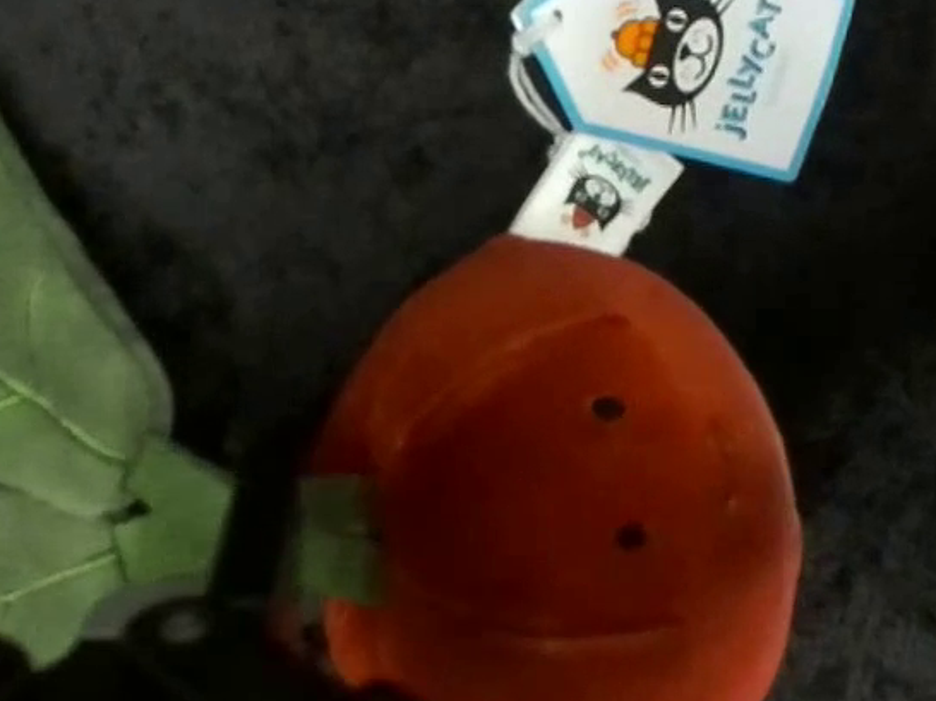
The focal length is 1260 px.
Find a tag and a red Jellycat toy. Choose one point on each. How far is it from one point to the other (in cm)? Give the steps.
Tag: pixel (684, 33), depth ~ 20.4 cm
Red Jellycat toy: pixel (547, 427), depth ~ 16.0 cm
Offset across the image ~ 6.6 cm
Depth offset = 20.4 - 16.0 = 4.4 cm
Total distance = sqrt(offset across the image**2 + depth offset**2) = sqrt(6.6**2 + 4.4**2) = 7.9 cm
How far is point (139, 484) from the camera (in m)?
0.175
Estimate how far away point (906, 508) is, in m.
0.232
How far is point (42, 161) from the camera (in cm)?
21.3
